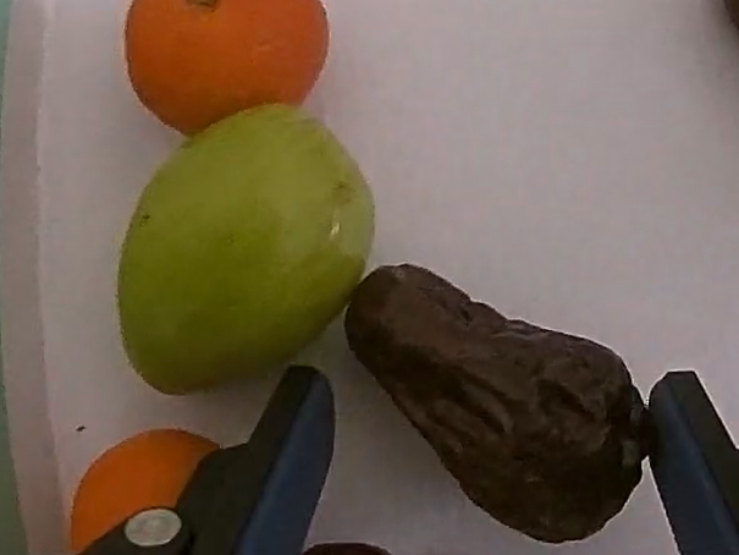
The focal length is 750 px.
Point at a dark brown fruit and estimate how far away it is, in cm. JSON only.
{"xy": [534, 415], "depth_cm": 10.1}
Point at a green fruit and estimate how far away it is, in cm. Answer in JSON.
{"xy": [249, 232], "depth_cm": 10.9}
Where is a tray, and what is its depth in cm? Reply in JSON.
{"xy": [562, 127], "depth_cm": 16.0}
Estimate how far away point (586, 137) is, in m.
0.16
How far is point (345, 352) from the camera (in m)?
0.14
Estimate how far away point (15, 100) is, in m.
0.13
